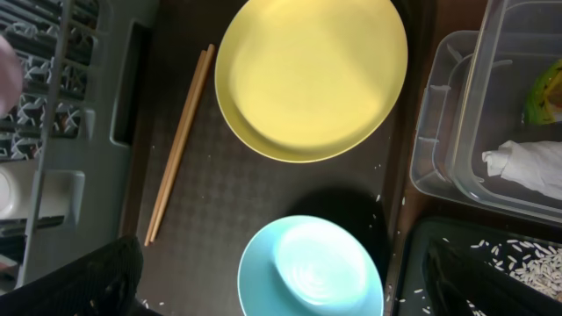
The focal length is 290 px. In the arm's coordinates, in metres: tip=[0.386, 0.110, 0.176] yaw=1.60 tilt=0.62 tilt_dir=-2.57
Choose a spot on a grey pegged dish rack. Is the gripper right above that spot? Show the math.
Grey pegged dish rack: pixel (71, 36)
Where the gripper would land: (346, 211)
Offset right in the image ≈ -0.255 m
Offset up in the image ≈ 0.172 m
Image right, in the arm's axes = (cos(yaw), sin(yaw)) = (cos(1.60), sin(1.60)) = (-0.029, 1.000)
Image up, in the arm's axes = (-sin(yaw), cos(yaw)) = (-1.000, -0.029)
Move = offset right × image right + offset up × image up = -0.255 × (-0.029, 1.000) + 0.172 × (-1.000, -0.029) = (-0.165, -0.260) m
New position = tip + move = (0.386, 0.110) + (-0.165, -0.260) = (0.221, -0.150) m
Distance to move = √((-0.165)² + (-0.260)²) = 0.308 m
Lined up (within 0.02 m)? 0.308 ≥ 0.02, so no
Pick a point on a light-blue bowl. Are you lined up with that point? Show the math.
Light-blue bowl: pixel (309, 273)
Where the gripper would land: (346, 211)
Offset right in the image ≈ -0.036 m
Offset up in the image ≈ -0.060 m
Image right, in the arm's axes = (cos(yaw), sin(yaw)) = (cos(1.60), sin(1.60)) = (-0.029, 1.000)
Image up, in the arm's axes = (-sin(yaw), cos(yaw)) = (-1.000, -0.029)
Move = offset right × image right + offset up × image up = -0.036 × (-0.029, 1.000) + (-0.060) × (-1.000, -0.029) = (0.061, -0.034) m
New position = tip + move = (0.386, 0.110) + (0.061, -0.034) = (0.447, 0.076) m
Distance to move = √(0.061² + (-0.034)²) = 0.070 m
Lined up (within 0.02 m)? 0.070 ≥ 0.02, so no
